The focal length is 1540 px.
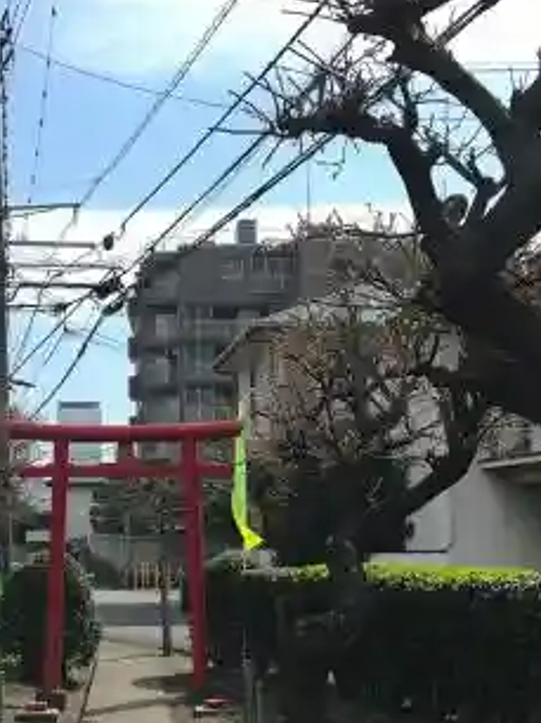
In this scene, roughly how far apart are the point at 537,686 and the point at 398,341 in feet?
14.1

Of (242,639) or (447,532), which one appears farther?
(447,532)

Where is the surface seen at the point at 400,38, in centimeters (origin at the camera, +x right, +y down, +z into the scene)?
(55, -136, 663)

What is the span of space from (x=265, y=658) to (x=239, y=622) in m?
2.55

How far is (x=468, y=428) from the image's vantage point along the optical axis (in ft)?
44.9

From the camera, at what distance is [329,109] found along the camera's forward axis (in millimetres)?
7343

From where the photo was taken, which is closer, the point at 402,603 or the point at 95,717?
the point at 402,603

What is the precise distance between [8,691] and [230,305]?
58711 millimetres

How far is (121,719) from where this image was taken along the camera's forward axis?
18669 millimetres

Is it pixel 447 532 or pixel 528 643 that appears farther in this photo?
pixel 447 532

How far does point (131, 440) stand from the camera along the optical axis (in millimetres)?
22420

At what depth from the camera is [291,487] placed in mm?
20760

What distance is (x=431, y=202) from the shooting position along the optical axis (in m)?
6.73

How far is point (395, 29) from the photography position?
6.64 meters

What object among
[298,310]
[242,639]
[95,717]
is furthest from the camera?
[298,310]

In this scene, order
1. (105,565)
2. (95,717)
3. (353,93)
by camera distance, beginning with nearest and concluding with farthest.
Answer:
1. (353,93)
2. (95,717)
3. (105,565)

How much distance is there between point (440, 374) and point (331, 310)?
1187 cm

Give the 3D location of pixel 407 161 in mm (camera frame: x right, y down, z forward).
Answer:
(600, -878, 6893)

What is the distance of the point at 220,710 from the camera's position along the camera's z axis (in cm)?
1951

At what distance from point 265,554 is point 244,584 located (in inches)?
353

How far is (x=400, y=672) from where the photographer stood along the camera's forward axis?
53.1 feet

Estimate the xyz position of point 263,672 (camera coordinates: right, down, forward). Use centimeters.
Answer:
(-10, 442, 2193)

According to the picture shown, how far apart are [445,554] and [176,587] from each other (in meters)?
23.7
